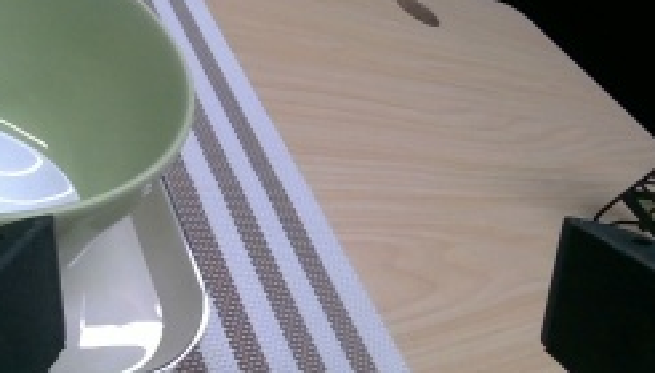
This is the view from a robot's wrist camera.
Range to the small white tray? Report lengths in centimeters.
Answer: 17.1
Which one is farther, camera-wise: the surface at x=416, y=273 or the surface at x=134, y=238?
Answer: surface at x=416, y=273
